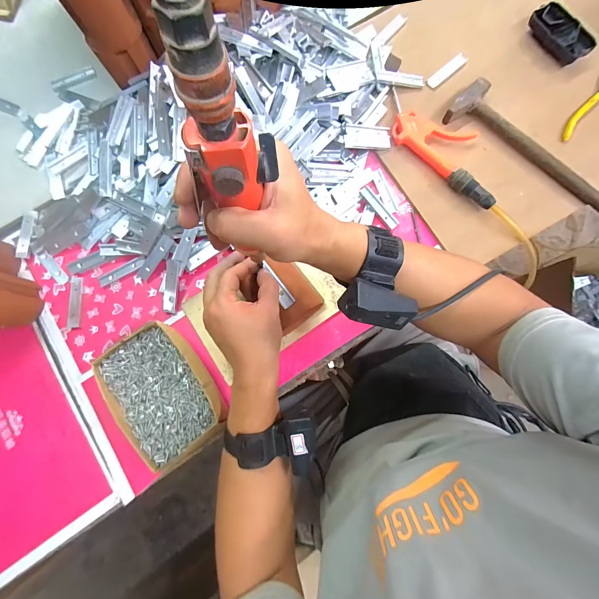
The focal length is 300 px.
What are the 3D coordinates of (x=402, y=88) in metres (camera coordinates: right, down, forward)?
(0.173, -0.354, 0.484)

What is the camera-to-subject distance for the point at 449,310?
0.30 meters

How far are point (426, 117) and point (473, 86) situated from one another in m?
0.08

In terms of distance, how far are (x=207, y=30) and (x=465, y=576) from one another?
324 mm

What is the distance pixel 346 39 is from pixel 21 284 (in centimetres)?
63.6

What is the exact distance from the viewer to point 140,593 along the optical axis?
0.94m

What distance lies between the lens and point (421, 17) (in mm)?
501

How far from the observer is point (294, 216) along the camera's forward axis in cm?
21.9

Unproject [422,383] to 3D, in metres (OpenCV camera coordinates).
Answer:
(0.183, 0.123, 0.435)

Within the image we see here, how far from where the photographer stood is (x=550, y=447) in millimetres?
234

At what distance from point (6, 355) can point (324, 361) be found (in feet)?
1.55

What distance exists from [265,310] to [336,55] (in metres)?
0.45

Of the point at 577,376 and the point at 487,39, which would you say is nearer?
the point at 577,376

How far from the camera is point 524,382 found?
26.5 centimetres

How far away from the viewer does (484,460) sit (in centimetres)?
26.2

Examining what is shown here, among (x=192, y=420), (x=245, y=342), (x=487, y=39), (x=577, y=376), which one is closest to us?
(x=577, y=376)

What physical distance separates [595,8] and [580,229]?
0.79 metres

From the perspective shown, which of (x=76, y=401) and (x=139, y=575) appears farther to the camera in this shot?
(x=139, y=575)

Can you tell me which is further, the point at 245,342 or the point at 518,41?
the point at 518,41

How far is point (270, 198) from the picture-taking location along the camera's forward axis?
216 millimetres

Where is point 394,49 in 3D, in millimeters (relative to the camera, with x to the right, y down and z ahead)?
(165, -430, 497)

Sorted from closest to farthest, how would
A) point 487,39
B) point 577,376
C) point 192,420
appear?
point 577,376
point 192,420
point 487,39

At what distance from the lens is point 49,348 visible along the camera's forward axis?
45.8 centimetres
